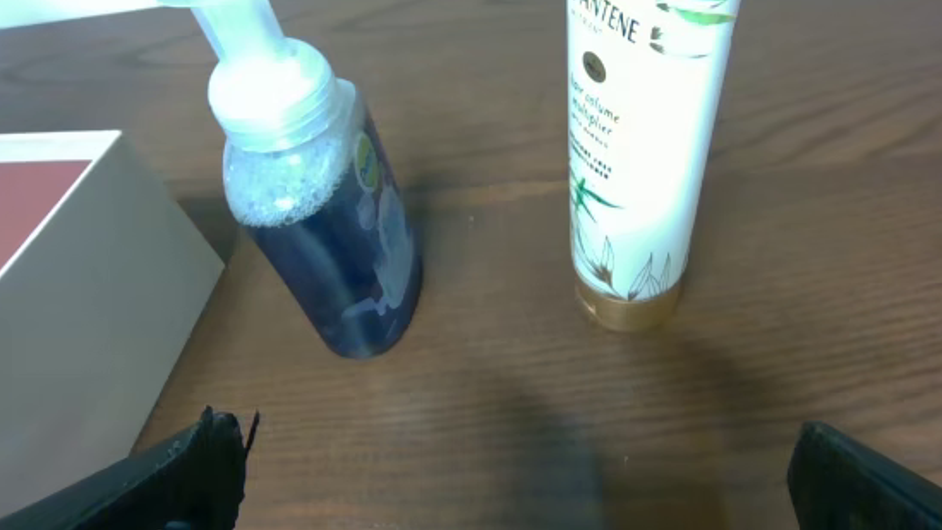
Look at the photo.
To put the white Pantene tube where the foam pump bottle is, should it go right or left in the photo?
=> Left
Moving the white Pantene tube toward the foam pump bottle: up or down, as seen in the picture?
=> Down
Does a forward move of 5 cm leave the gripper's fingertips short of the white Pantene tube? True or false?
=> True
